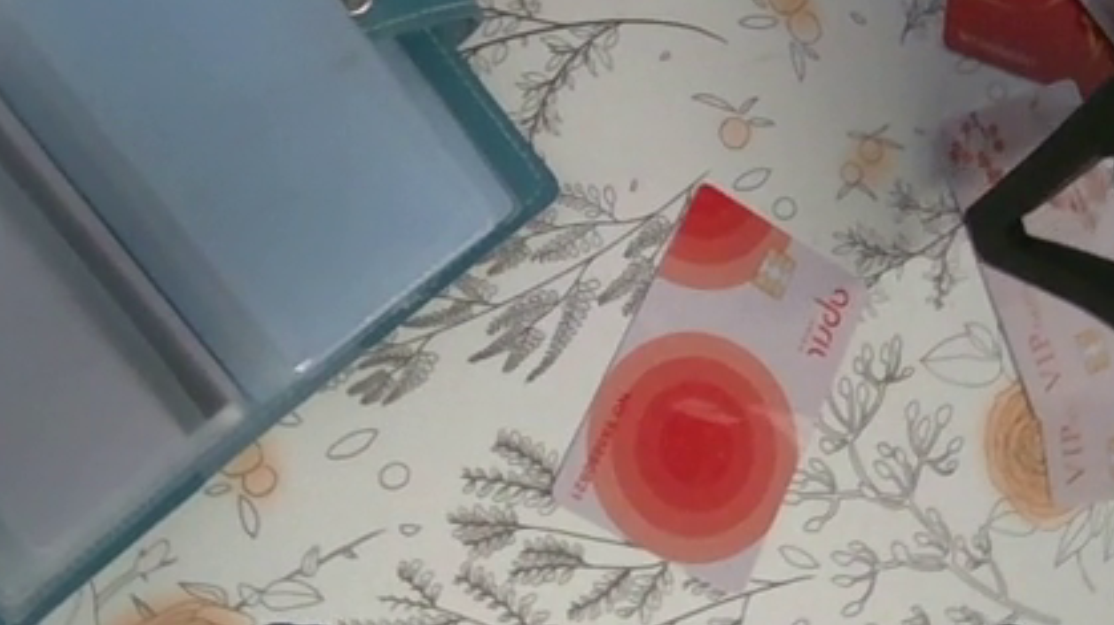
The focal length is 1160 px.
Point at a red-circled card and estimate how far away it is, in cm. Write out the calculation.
Position in the image: (681, 461)
Edge pixels: (642, 546), (791, 243)
Apparent span = √((791 - 642)² + (546 - 243)²) = 338 px
True span ≈ 8.3 cm
Depth = focal length × true span / apparent span = 1160 × 8.3 / 338 = 28.5 cm
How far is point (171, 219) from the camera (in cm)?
22.5
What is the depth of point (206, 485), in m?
0.233
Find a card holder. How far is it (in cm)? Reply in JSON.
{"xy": [179, 253], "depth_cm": 22.5}
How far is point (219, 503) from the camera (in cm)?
23.3
